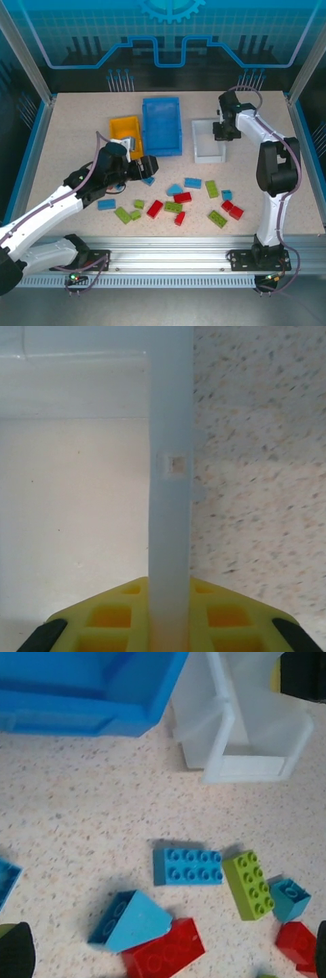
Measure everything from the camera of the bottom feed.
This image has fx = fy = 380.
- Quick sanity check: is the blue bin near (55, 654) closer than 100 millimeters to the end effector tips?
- No.
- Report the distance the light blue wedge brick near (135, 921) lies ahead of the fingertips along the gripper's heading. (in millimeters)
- Roughly 138 millimeters.
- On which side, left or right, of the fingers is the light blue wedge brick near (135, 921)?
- Left.
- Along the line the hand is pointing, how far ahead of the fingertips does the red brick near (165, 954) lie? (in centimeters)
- Roughly 14.2 centimeters.
